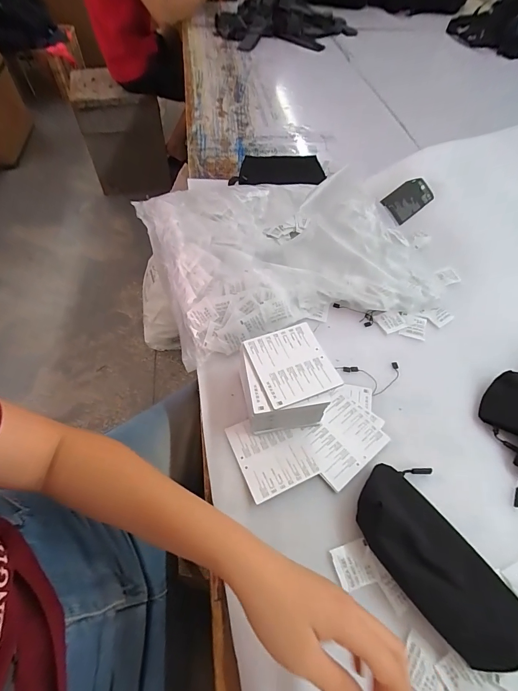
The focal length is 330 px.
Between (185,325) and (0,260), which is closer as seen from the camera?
(185,325)

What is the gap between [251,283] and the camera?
0.485 meters

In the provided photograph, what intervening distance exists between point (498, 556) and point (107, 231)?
6.617 feet

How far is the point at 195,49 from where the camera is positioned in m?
1.223

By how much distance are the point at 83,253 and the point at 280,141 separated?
53.94 inches

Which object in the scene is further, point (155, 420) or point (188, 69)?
point (188, 69)

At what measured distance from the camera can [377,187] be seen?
2.367 ft

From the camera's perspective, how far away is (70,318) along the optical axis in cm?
155.4

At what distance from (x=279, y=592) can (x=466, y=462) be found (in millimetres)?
311

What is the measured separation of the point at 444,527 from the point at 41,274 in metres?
2.039

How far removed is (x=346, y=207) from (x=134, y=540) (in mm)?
647

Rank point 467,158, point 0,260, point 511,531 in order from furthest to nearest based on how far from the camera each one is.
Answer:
1. point 0,260
2. point 467,158
3. point 511,531

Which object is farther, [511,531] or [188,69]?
[188,69]

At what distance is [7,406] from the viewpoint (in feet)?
0.948

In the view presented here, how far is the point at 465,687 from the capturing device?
30.1 centimetres

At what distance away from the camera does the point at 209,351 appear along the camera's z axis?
488 millimetres

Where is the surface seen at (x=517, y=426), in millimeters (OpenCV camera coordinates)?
(342, 107, 442)

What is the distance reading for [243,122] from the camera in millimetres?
955

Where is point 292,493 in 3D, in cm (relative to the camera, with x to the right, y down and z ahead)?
(3.9, 17.3, 39.2)

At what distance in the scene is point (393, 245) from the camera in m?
0.611

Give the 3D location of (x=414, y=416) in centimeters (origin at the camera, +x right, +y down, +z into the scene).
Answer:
(21.3, 9.6, 45.6)

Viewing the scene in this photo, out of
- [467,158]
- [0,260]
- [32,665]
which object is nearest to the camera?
[32,665]

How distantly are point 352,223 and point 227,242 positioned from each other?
0.248m
